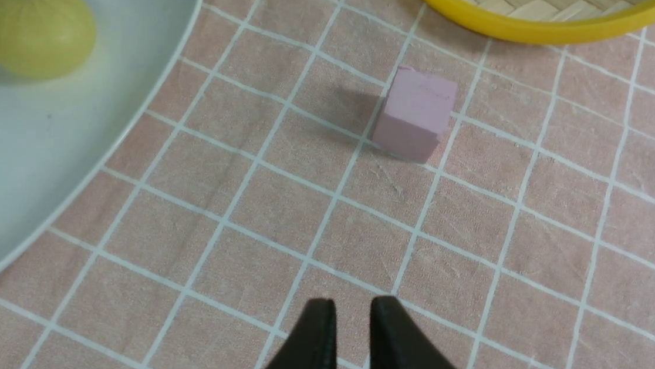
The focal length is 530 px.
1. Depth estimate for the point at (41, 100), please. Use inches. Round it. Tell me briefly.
Depth: 11 inches.
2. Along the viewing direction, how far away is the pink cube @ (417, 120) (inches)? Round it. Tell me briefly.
11 inches, roughly.
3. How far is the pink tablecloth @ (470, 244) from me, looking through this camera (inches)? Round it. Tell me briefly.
11 inches from the camera.
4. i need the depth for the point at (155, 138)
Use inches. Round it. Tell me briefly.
The point at (155, 138) sits about 12 inches away.
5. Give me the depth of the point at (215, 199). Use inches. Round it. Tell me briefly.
Its depth is about 11 inches.
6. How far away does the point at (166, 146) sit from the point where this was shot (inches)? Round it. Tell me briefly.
Looks like 12 inches.
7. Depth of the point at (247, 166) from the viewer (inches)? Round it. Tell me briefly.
Looks like 12 inches.
